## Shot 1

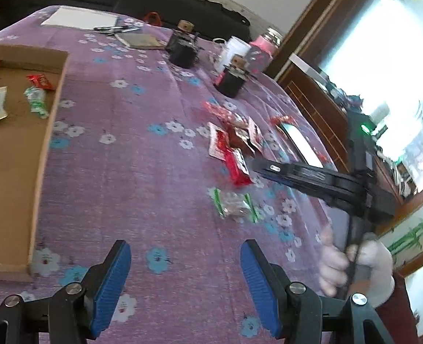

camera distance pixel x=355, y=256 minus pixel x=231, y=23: -1230 mm
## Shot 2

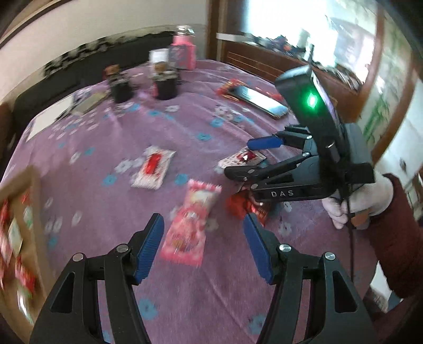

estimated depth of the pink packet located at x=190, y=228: 148 mm
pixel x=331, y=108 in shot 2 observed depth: 88 mm
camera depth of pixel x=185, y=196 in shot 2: 196 mm
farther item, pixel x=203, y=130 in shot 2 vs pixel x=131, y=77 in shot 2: Pixel x=131, y=77 in shot 2
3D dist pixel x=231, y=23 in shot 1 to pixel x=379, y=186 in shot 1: 1674 mm
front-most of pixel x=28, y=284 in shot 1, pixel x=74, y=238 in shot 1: Pixel x=28, y=284 in shot 1
